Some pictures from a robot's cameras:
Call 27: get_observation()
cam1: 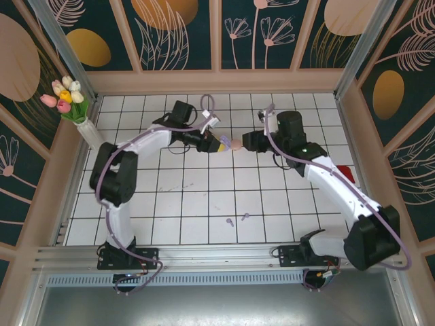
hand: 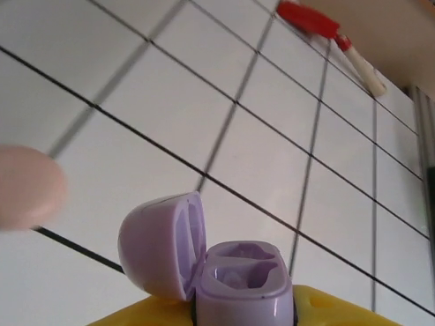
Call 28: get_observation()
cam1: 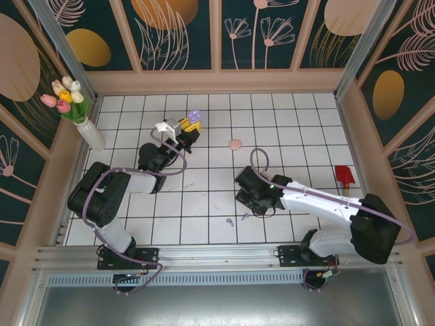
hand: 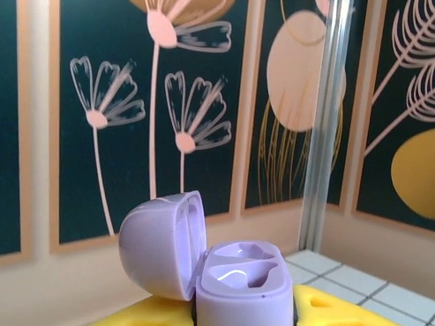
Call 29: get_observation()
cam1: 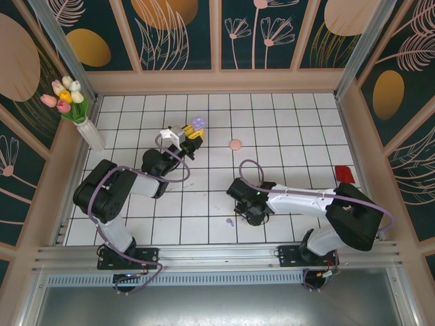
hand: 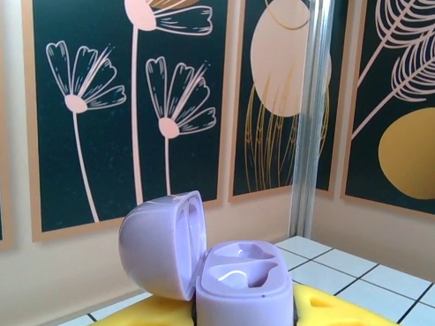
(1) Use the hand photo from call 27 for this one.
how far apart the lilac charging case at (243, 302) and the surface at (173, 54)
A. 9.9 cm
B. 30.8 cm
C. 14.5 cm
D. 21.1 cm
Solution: B
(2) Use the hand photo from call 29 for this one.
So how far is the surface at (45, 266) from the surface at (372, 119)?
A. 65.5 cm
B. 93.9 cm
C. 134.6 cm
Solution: A
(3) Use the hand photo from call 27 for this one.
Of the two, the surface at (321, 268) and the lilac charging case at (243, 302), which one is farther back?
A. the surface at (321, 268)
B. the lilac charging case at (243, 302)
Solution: A
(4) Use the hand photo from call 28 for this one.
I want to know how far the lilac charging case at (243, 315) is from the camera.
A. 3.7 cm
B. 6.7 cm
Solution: B
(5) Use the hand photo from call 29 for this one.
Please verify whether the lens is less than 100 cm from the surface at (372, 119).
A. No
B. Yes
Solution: B
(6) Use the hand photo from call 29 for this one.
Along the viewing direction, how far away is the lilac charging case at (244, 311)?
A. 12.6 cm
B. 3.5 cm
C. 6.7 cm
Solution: C
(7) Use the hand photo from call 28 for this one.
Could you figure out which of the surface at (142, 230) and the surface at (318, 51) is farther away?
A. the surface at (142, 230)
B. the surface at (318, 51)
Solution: B
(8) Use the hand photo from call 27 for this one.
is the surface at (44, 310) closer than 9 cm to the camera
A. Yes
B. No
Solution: B
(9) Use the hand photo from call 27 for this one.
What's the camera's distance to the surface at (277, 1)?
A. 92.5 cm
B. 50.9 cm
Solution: B
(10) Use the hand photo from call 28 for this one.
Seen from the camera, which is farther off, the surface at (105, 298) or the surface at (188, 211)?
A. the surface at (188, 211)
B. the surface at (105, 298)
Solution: B
